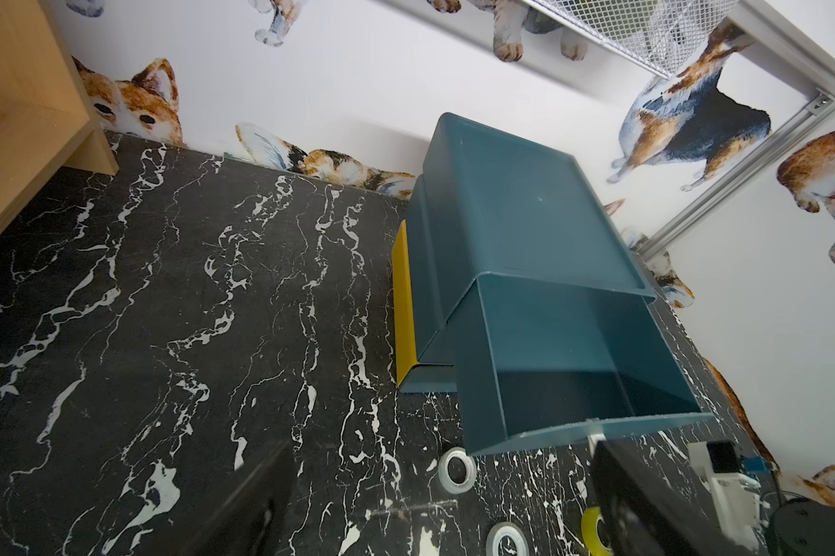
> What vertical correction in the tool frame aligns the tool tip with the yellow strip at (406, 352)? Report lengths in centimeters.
You'd move 14.3 cm down.
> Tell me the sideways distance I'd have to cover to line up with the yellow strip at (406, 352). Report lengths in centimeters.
4.4 cm left.
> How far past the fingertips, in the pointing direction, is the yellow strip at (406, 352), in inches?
Around 8.7 in to go.
